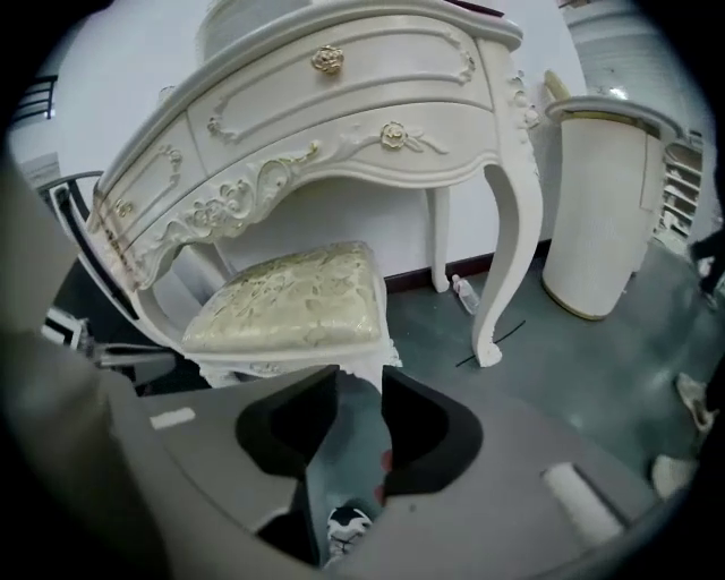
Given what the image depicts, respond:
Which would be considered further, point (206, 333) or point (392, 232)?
point (392, 232)

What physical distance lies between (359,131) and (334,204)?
0.459 metres

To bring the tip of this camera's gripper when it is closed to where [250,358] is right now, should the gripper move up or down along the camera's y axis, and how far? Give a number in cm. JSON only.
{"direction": "down", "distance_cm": 3.2}

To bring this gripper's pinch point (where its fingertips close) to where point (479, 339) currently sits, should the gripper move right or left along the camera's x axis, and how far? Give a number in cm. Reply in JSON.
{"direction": "right", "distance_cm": 31.3}

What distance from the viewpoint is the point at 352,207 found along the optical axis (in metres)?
0.584

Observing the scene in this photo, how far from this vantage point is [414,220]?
62.2cm

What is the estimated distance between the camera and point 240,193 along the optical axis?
0.585ft

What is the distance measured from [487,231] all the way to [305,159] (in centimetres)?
80.4

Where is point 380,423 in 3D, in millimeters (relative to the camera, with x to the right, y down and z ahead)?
(50, 388, 416)

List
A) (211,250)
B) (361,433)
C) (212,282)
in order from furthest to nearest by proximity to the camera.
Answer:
(212,282) > (211,250) > (361,433)

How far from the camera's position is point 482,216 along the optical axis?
0.614 m

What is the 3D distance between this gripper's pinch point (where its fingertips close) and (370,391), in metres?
0.482

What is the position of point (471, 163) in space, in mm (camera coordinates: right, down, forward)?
(129, -147, 158)

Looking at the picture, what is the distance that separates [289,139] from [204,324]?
0.889 ft

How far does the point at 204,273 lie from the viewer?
2.208 feet

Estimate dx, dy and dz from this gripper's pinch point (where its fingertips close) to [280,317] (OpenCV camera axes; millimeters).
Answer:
(-81, -20, 65)

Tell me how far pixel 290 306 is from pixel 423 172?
209mm

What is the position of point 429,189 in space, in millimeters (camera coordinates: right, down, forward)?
(219, -318, 499)

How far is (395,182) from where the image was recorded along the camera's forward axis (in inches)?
6.91

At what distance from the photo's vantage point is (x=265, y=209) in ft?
0.654

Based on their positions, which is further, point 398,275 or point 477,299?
point 398,275

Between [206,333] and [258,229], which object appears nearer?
[206,333]

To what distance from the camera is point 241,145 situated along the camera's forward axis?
0.148 meters

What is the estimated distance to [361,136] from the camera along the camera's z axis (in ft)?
0.480

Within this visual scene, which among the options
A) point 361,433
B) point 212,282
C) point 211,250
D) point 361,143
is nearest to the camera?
point 361,143

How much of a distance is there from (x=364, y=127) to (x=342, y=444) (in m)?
0.680

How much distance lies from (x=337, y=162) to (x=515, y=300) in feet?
2.634
